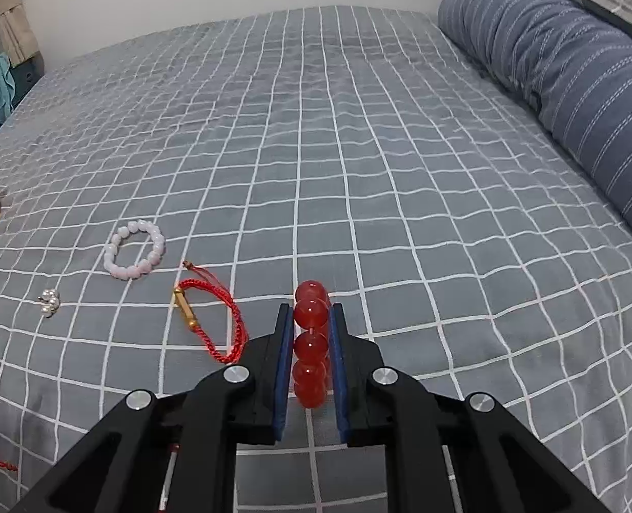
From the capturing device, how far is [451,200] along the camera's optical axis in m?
0.297

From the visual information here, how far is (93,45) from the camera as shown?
0.746 meters

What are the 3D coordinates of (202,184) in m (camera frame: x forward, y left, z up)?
(0.329, 0.126, 0.079)

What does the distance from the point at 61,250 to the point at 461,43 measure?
91.3 cm

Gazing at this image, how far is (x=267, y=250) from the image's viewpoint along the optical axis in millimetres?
261

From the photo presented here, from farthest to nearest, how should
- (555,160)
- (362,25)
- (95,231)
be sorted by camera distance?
(362,25), (555,160), (95,231)

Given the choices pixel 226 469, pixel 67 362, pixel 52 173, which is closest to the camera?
pixel 226 469

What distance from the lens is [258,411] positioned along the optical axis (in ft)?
0.216

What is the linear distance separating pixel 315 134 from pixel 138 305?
0.298 m

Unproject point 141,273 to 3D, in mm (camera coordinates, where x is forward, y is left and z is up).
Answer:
(247, 153, -17)

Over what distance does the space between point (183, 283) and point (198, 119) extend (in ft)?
1.061

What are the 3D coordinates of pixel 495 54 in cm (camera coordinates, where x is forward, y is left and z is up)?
(47.1, -37.2, 40.6)

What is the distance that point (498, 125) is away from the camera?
41.0 cm

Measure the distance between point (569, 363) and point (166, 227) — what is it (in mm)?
379

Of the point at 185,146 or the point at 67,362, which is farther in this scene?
the point at 185,146

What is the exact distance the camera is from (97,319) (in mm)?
215

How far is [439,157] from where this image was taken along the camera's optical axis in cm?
34.9

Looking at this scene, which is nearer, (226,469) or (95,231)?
(226,469)

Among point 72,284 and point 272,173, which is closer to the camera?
point 72,284

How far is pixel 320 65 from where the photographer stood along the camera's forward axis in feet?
1.875

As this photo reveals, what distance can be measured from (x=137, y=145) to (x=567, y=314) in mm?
568

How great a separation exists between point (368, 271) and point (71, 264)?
11.56 inches

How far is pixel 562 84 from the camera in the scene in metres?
0.309
